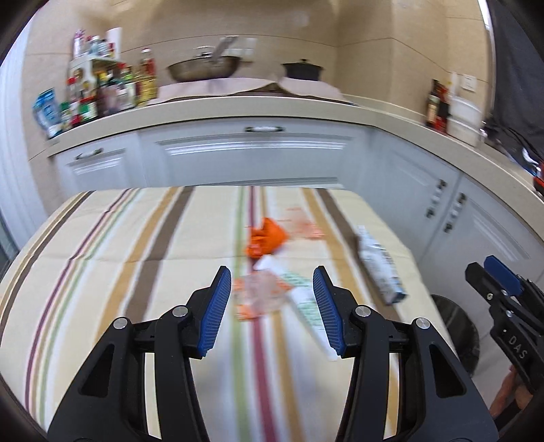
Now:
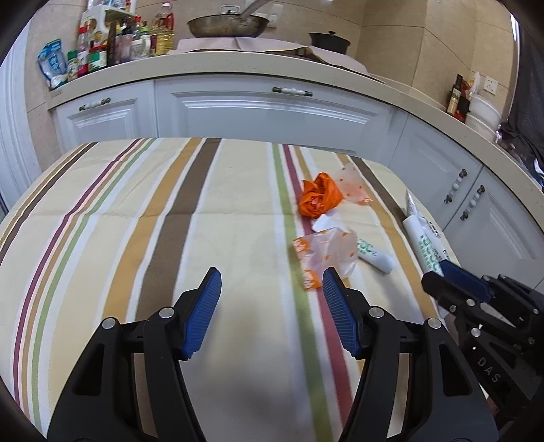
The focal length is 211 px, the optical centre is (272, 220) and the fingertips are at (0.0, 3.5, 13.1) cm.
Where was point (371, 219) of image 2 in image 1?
[319, 253]
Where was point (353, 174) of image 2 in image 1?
[305, 211]
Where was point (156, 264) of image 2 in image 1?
[135, 299]
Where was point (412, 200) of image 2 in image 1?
[366, 228]
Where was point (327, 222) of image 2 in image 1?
[267, 262]
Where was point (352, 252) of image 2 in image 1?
[274, 290]
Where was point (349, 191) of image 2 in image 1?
[300, 228]
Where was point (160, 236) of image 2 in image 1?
[139, 279]
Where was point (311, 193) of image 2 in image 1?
[254, 237]
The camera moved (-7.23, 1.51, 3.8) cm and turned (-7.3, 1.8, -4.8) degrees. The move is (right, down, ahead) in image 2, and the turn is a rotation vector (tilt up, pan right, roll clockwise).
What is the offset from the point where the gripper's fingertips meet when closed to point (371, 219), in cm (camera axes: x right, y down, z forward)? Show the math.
In image 1: (319, 253)
Lens distortion: too large to triangulate
Depth by eye ≈ 24.8 cm
Right of the camera ≈ 12.6 cm
Down from the camera ≈ -0.1 cm
Offset = (right, down, depth) − fingertips = (12.6, -0.1, 24.8) − (0.0, 3.5, 13.1) = (12.6, -3.6, 11.7) cm
Would the fingertips close on that exact spot? no
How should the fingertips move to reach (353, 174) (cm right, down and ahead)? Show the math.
In image 1: (305, 211)
Lens distortion: too large to triangulate
Depth by eye ≈ 24.9 cm
Right of the camera ≈ 10.2 cm
Down from the camera ≈ -5.8 cm
Offset = (right, down, depth) − fingertips = (10.2, -5.8, 24.9) − (0.0, 3.5, 13.1) = (10.2, -9.3, 11.8) cm
Would the fingertips close on that exact spot? no
